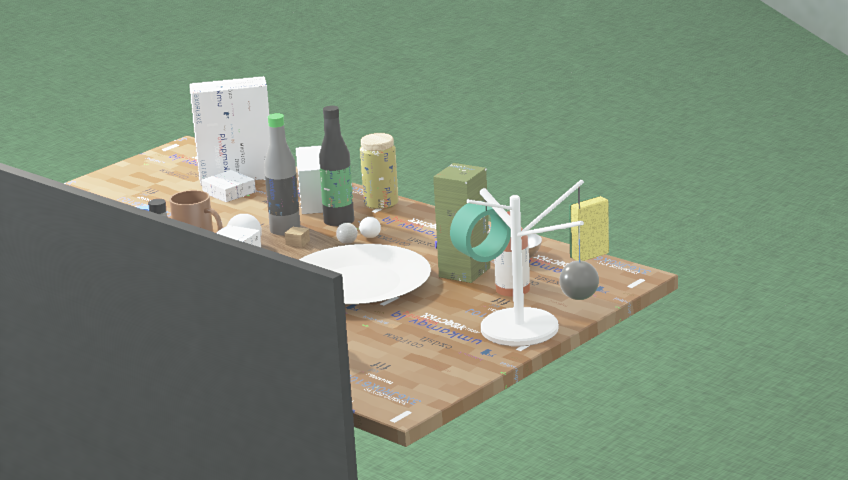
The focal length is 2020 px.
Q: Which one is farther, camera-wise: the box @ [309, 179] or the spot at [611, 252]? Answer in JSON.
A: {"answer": "spot at [611, 252]"}
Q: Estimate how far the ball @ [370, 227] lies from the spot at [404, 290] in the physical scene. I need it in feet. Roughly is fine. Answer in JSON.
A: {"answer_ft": 1}
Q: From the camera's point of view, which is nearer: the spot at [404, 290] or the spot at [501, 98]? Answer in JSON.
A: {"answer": "spot at [404, 290]"}
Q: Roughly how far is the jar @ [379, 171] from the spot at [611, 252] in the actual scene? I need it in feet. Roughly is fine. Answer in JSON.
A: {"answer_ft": 7}
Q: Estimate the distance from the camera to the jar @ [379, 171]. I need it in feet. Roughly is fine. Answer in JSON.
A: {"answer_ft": 13}
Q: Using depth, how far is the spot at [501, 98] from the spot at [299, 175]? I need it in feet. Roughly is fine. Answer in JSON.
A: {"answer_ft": 11}
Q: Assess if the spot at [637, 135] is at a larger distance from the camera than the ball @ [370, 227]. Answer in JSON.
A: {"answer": true}
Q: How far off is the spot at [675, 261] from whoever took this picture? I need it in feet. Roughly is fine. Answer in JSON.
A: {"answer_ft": 19}
